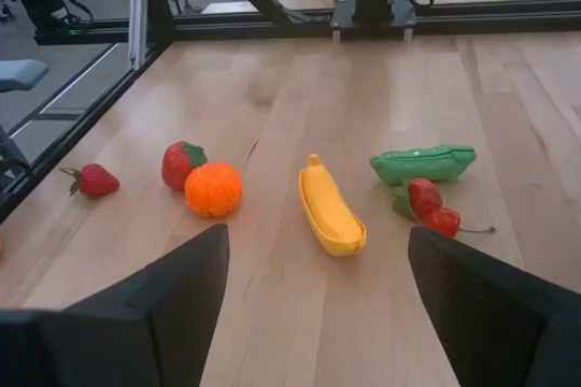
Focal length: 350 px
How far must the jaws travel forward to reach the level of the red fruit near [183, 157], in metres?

0.227

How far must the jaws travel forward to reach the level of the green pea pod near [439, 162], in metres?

0.202

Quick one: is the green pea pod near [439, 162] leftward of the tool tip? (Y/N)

N.

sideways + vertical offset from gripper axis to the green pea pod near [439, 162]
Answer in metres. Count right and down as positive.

[0.126, 0.028]

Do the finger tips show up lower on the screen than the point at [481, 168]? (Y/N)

Y.

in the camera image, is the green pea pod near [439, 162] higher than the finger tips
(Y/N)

Y.

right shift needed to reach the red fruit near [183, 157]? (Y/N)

N.

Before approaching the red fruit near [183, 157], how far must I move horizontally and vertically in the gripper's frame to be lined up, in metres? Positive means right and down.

[-0.107, 0.030]

